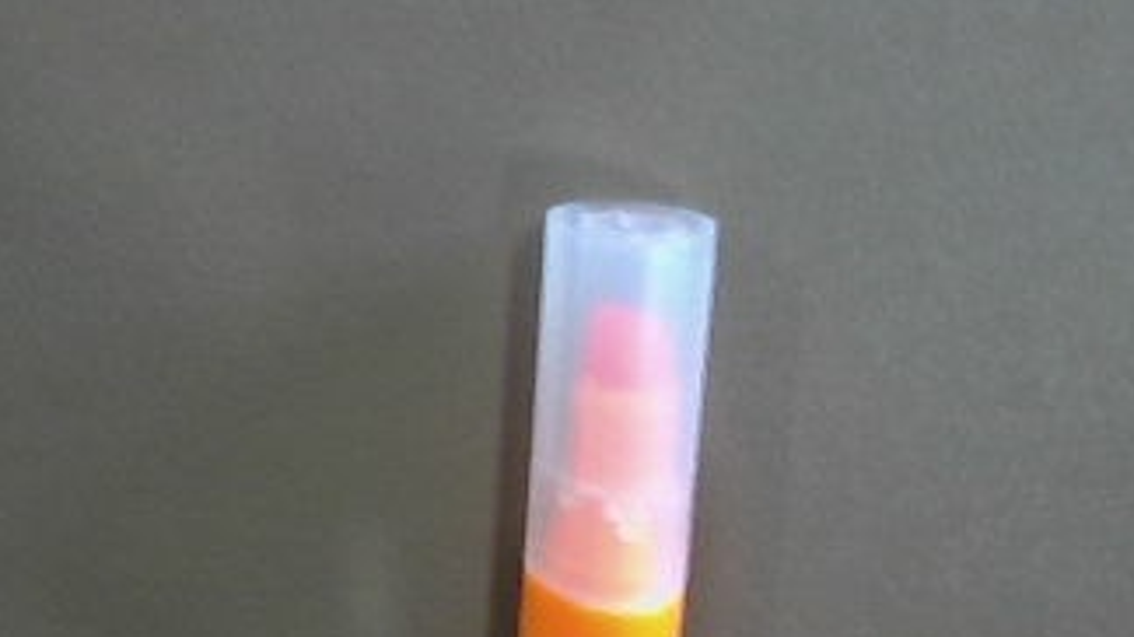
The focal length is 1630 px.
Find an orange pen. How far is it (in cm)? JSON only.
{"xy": [624, 260], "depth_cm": 14.6}
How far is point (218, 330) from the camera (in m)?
0.16
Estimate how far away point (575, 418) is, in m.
0.15
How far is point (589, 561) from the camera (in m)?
0.15
